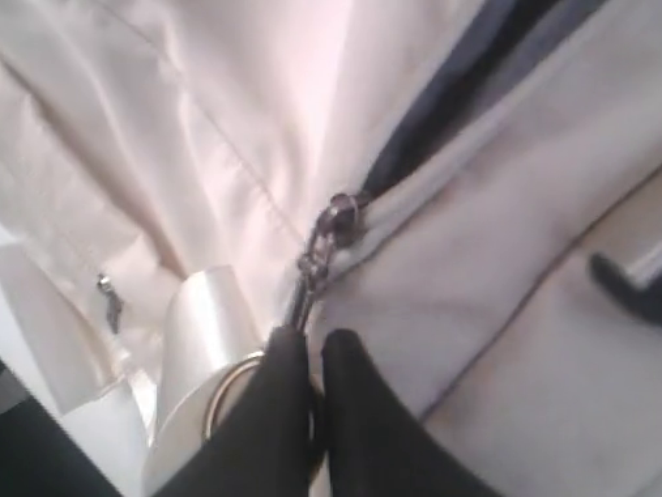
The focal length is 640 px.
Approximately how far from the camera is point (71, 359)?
36.4 centimetres

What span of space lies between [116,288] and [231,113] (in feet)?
0.329

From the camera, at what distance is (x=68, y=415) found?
370 mm

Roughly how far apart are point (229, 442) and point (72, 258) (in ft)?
0.787

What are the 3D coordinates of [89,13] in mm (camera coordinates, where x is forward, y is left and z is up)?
(233, 90, 87)

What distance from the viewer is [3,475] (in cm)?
52.0

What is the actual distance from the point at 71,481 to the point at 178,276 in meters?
0.338

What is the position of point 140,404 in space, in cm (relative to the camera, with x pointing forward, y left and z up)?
(35.6, 10.5, -8.5)

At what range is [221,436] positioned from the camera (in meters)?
0.083

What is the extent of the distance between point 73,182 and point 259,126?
3.90 inches

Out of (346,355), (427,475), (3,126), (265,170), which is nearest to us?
(427,475)

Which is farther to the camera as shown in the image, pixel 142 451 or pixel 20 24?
pixel 142 451

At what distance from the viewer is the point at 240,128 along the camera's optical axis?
0.223 metres

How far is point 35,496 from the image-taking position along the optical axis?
1.697ft

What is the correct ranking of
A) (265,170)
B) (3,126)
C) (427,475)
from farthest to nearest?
(3,126) > (265,170) > (427,475)

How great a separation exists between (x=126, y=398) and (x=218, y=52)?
0.716 feet

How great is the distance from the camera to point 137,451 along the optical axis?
0.357 metres

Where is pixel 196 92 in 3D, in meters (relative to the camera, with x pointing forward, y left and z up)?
(0.229, 0.049, 0.057)

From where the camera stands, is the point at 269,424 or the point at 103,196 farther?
the point at 103,196

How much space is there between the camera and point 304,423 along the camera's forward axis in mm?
90

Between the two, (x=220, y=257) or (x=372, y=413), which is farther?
(x=220, y=257)

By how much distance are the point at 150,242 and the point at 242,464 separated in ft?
0.657

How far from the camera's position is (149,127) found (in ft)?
0.802
